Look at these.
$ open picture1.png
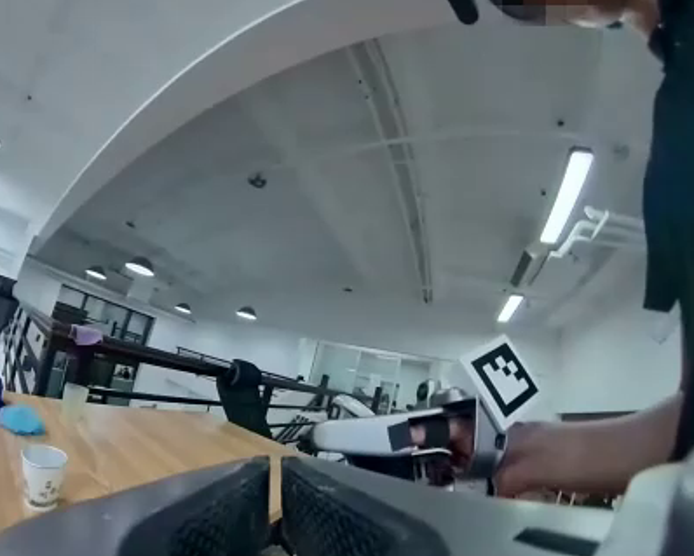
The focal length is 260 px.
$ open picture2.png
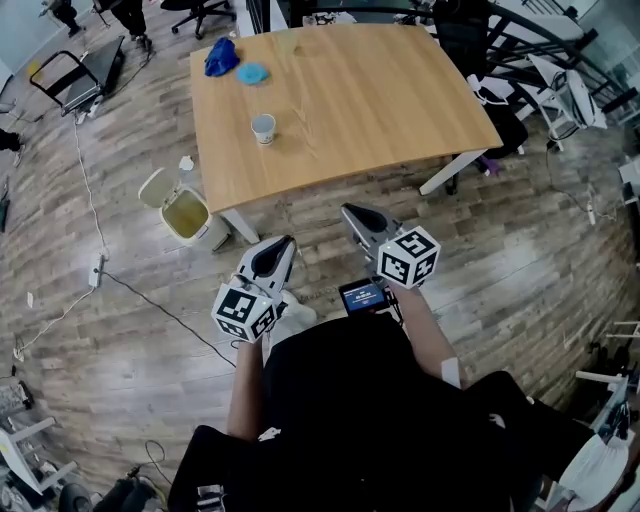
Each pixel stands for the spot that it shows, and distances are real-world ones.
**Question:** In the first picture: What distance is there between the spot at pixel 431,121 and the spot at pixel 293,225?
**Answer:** 255 cm

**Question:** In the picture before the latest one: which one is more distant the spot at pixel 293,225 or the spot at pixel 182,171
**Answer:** the spot at pixel 293,225

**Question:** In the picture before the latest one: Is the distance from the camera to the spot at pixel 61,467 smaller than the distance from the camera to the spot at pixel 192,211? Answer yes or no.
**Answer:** yes

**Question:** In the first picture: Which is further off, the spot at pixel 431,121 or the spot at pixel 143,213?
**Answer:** the spot at pixel 143,213

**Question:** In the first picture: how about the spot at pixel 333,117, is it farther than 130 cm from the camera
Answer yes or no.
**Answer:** yes

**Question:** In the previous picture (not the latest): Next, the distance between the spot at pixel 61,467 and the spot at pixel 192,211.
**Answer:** 453 cm

